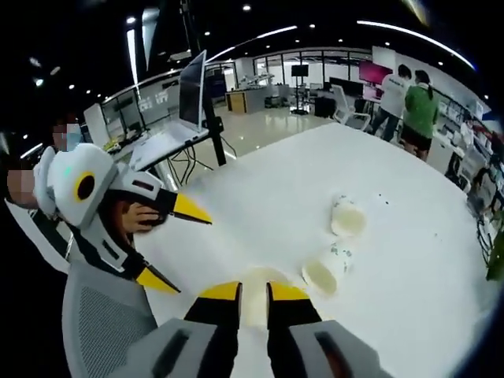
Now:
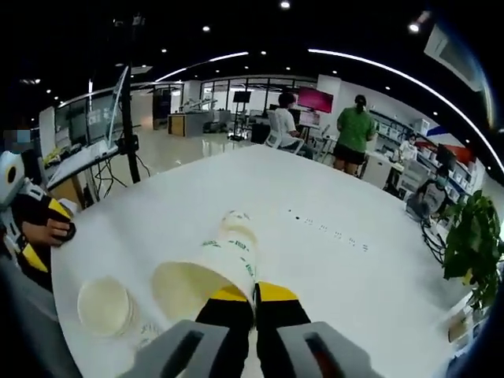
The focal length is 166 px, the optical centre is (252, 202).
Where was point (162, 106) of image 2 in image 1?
[216, 85]
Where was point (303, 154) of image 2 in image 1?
[371, 132]
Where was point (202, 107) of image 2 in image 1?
[260, 83]
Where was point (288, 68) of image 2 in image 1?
[341, 40]
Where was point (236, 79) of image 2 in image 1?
[289, 53]
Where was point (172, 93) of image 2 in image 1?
[225, 71]
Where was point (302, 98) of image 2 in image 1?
[362, 72]
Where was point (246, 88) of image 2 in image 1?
[301, 61]
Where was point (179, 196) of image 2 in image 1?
[278, 177]
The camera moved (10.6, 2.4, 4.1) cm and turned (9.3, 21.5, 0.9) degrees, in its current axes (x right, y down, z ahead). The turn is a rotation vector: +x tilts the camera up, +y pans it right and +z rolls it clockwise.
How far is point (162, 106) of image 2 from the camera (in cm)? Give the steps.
In image 1: (216, 85)
Lens distortion: too large to triangulate
Depth by eye ≈ 480.7 cm
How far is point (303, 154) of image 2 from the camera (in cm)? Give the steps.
In image 1: (371, 132)
Lens distortion: too large to triangulate
Depth by eye ≈ 214.0 cm
